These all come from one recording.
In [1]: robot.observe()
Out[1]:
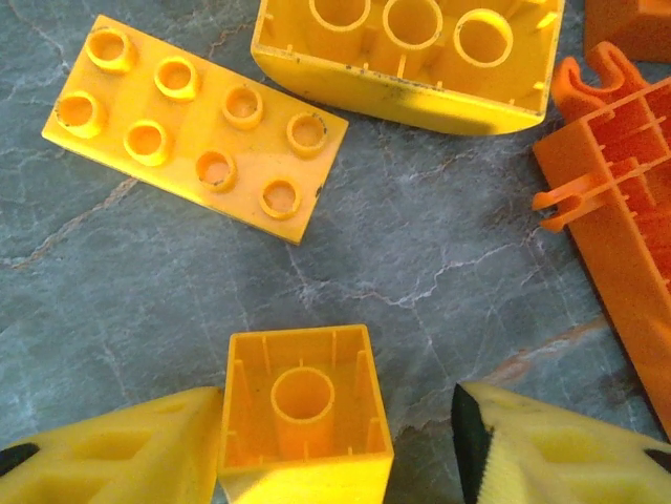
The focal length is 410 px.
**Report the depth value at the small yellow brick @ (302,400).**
3.6 inches

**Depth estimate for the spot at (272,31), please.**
3.4 inches

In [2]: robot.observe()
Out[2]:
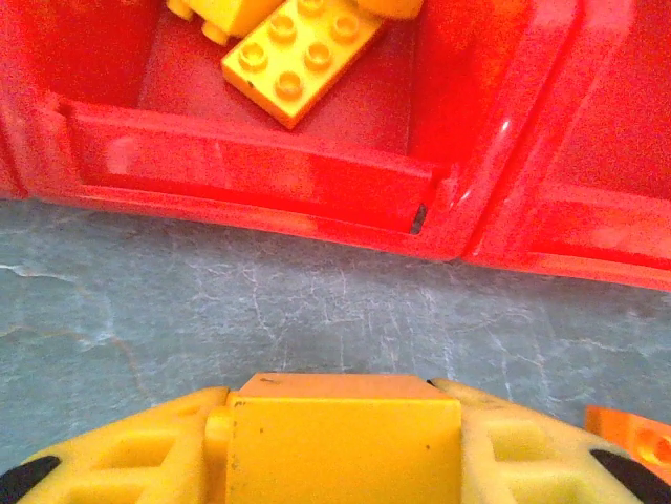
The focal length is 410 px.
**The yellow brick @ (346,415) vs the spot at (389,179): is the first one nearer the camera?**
yes

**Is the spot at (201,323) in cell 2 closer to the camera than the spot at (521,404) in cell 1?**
no

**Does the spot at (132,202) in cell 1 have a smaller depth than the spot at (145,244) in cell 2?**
yes

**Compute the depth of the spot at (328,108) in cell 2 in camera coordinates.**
6.1 inches

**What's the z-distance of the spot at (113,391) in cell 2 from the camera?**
5.0 inches

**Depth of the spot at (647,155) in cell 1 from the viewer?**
3.6 inches

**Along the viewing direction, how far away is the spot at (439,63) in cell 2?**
5.3 inches

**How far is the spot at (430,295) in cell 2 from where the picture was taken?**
5.8 inches

